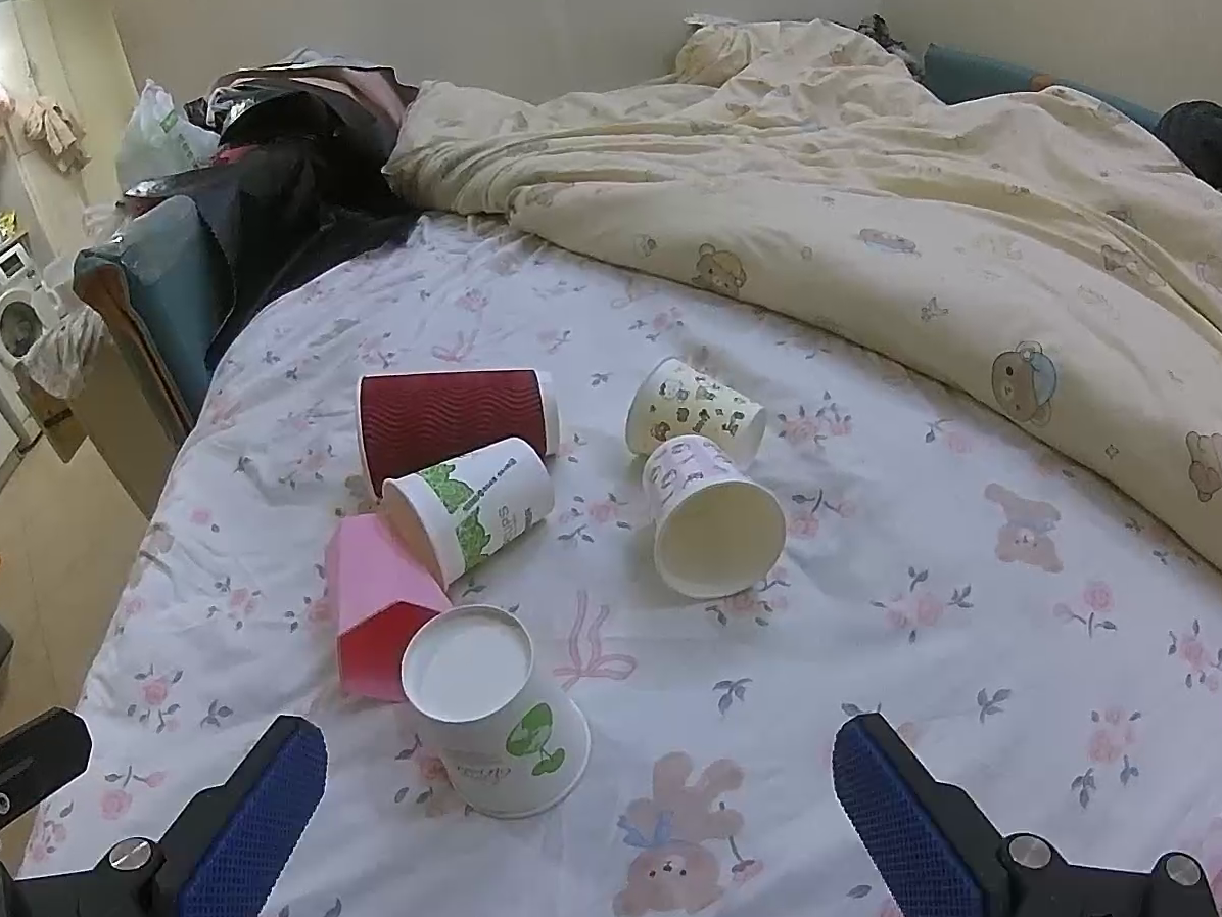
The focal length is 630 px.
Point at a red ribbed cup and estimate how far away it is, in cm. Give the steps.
Pixel: (452, 421)
Edge pixels: (359, 437), (556, 415)
Apparent size = √((556 − 359)² + (437 − 415)²) = 198 px
Real size ≈ 12.7 cm
Depth = focal length × real size ÷ apparent size = 630 × 12.7 ÷ 198 = 40.4 cm
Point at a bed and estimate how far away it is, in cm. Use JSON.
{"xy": [962, 682], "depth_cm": 25.7}
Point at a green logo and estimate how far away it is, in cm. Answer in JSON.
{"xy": [531, 729], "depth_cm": 23.2}
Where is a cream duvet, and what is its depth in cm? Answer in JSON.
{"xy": [1014, 253], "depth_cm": 41.8}
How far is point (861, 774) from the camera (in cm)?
9.8
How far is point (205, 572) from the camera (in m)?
0.397
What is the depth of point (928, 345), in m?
0.380
